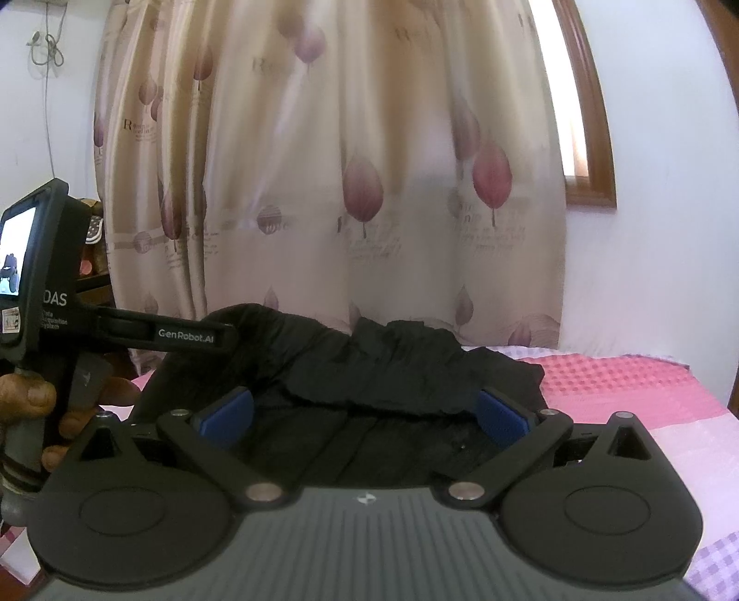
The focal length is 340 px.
> the camera and the bedspread at (647, 384) less than 95 centimetres apart?
Yes.
> How far into the scene is the spot at (283, 448), counting from the camera? Give it in cm.
About 42.8 centimetres.
> Quick one: depth of the spot at (197, 39)? Give it in cm.
About 78.0 centimetres.
> i need the depth for the spot at (637, 255)
Give it in cm.
About 61.6 centimetres.
> Quick sanity check: the spot at (378, 39) more than 30 centimetres out from the camera?
Yes.
> The spot at (622, 168) closer than 100 centimetres to the lens?
Yes.
